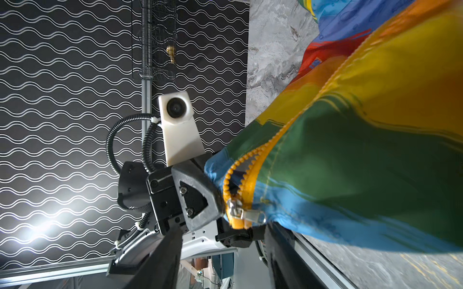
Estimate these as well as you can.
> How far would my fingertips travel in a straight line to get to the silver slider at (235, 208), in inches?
About 0.6 inches from the silver slider at (235, 208).
